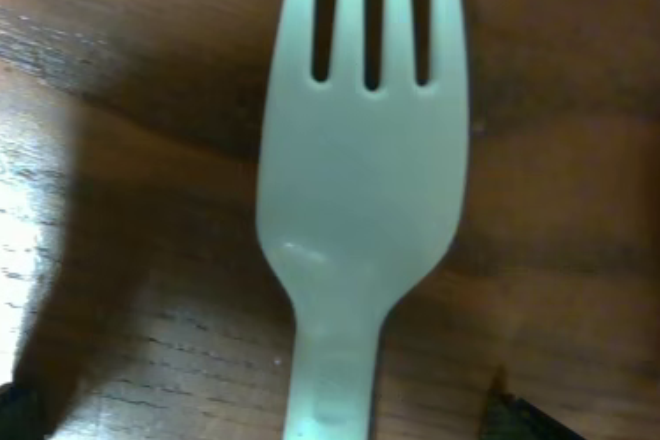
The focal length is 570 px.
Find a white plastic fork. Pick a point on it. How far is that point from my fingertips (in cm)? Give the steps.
Where the fingertips would meet: at (255, 434), depth ≈ 9.5 cm
White plastic fork: at (361, 164), depth ≈ 7.7 cm
Ahead = object depth − fingertip depth = 7.7 − 9.5 = -1.8 cm
Right of the fingertips ≈ 1.4 cm
Down from the fingertips ≈ -4.3 cm
Distance = √(ahead² + right² + down²) = √((-1.8)² + 1.4² + (-4.3)²) = 4.9 cm
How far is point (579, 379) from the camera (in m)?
0.095
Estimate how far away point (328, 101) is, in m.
0.075
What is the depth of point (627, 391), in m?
0.095
